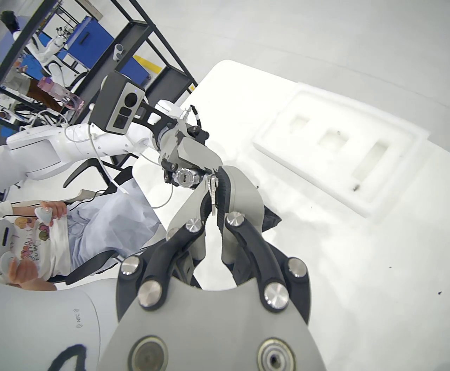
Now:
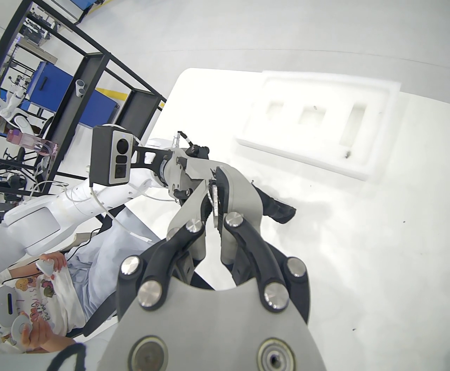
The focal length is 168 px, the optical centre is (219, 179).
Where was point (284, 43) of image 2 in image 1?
[329, 56]
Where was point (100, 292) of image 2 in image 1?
[90, 248]
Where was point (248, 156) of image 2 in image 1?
[260, 162]
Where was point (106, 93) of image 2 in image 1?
[141, 62]
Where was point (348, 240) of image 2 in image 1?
[331, 269]
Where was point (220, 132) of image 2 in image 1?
[240, 131]
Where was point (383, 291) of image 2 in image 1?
[349, 326]
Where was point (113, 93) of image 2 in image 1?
[147, 64]
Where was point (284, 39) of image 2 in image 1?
[331, 52]
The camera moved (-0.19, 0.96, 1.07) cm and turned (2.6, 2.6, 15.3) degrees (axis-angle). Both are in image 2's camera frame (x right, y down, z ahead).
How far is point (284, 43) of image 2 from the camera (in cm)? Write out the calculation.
In image 1: (329, 56)
Lens distortion: too large to triangulate
Depth by eye ≈ 114.8 cm
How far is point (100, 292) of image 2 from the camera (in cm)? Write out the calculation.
In image 1: (90, 248)
Lens distortion: too large to triangulate
Depth by eye ≈ 61.5 cm
